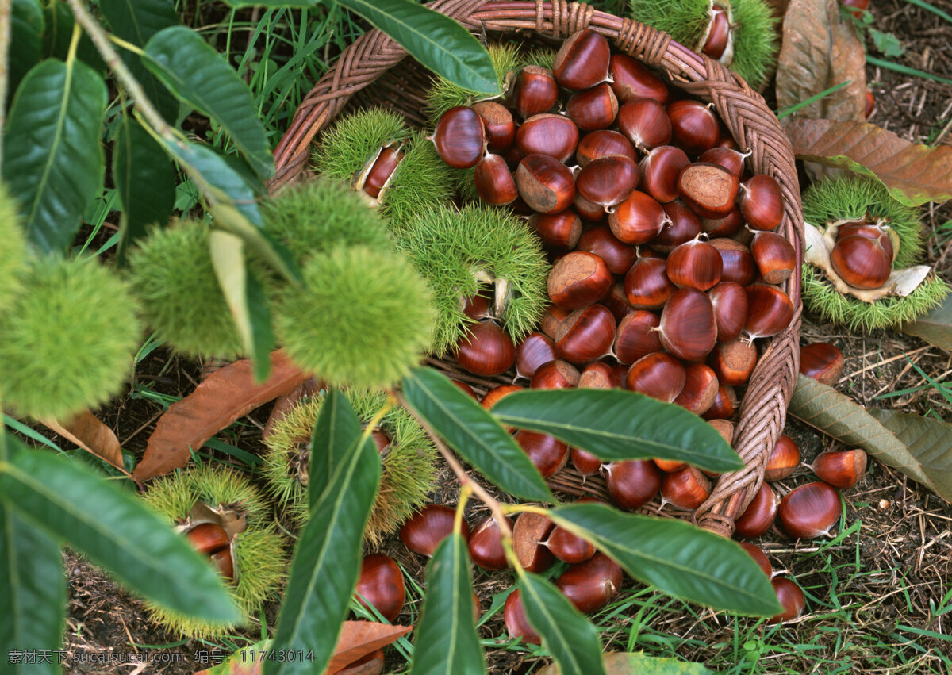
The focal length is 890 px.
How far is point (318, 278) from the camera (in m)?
0.261
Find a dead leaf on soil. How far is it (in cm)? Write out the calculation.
Pixel: (213, 412)
Edge pixels: (132, 473), (289, 359)
Size in pixels = sqrt((289 - 132)**2 + (473 - 359)**2) = 194 px
True size ~ 8.8 cm
Depth = focal length * true size / size in pixels = 890 * 8.8 / 194 = 40.4 cm
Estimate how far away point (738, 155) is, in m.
0.447
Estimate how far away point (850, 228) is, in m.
0.474
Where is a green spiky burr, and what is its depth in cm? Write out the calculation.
Pixel: (395, 462)
Edge pixels: (266, 452), (435, 473)
Size in pixels = sqrt((435 - 266)**2 + (473 - 452)**2) = 170 px
True size ~ 7.8 cm
Depth = focal length * true size / size in pixels = 890 * 7.8 / 170 = 40.8 cm
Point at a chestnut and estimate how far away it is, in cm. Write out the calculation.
Pixel: (689, 324)
Edge pixels: (686, 286), (689, 360)
Size in pixels = sqrt((689 - 686)**2 + (360 - 286)**2) = 74 px
True size ~ 3.5 cm
Depth = focal length * true size / size in pixels = 890 * 3.5 / 74 = 42.1 cm
